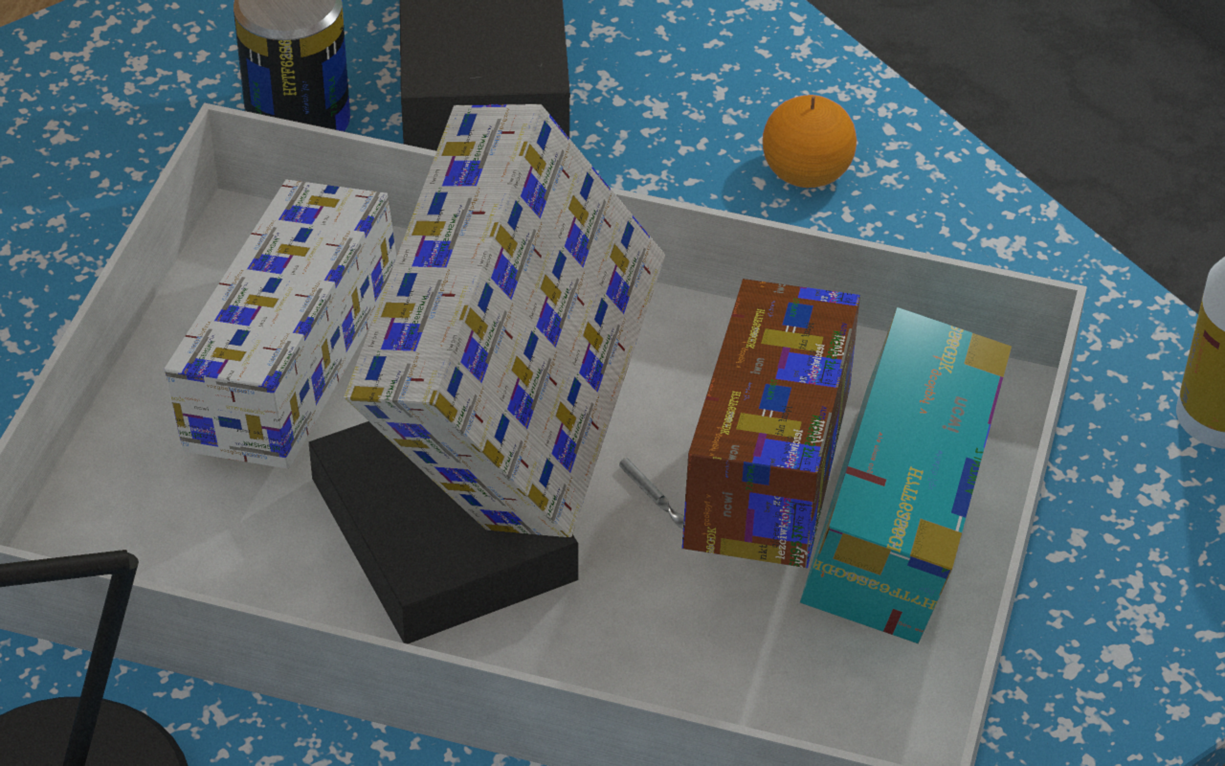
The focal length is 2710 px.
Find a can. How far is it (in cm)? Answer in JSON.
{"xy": [294, 60], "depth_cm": 183.8}
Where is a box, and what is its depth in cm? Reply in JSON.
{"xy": [508, 321], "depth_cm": 152.0}
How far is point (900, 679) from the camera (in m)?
1.59
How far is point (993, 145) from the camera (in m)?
2.97
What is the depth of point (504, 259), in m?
1.51
